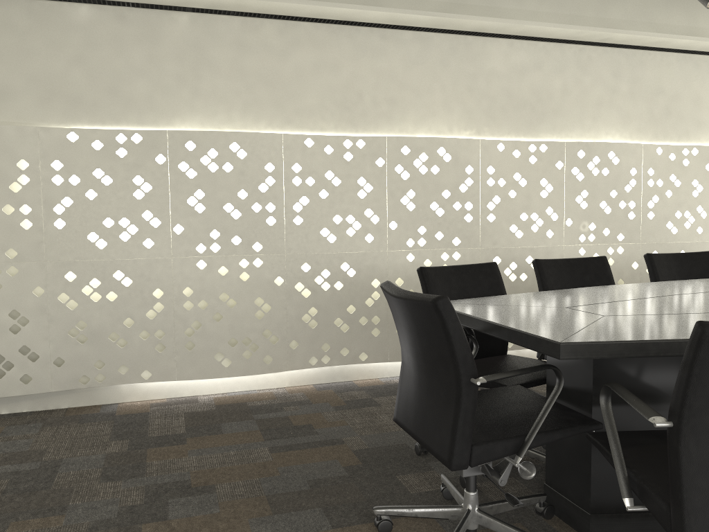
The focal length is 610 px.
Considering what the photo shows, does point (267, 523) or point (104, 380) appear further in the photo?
point (104, 380)

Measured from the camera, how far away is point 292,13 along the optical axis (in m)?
3.21

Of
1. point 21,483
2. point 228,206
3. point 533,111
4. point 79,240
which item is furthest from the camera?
point 533,111

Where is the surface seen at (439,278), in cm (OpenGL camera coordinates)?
(34, -5, -243)

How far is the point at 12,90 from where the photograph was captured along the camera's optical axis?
297 centimetres

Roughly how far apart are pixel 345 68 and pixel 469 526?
2.53 meters

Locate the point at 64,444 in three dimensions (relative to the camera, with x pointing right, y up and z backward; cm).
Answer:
(-124, -76, -263)

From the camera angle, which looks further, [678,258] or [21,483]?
[678,258]

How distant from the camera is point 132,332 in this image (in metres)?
3.16

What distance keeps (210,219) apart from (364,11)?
1352 millimetres

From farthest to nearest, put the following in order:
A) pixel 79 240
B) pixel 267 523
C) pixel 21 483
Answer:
1. pixel 79 240
2. pixel 21 483
3. pixel 267 523

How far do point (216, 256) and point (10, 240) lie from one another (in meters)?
0.98

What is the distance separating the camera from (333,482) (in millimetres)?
2213

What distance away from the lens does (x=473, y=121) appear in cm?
371

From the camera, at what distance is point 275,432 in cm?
274

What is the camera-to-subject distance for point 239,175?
3253 mm

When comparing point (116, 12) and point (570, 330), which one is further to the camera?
point (116, 12)

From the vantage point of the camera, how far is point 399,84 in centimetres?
356

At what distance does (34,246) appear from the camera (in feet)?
9.83

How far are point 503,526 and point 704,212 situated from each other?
345 cm

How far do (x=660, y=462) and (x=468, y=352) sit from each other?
0.49 m

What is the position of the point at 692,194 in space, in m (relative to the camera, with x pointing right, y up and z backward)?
(2.29, 0.48, -4.16)

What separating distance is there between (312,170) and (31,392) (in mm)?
1817
